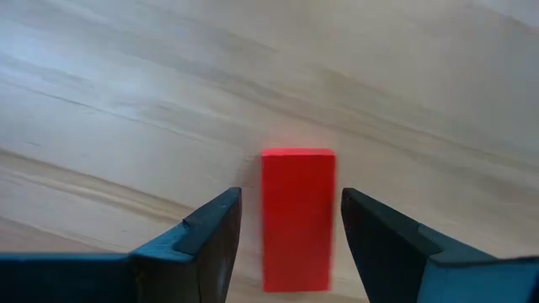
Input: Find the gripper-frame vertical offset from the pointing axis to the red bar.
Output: I'd say 0.4 in down.
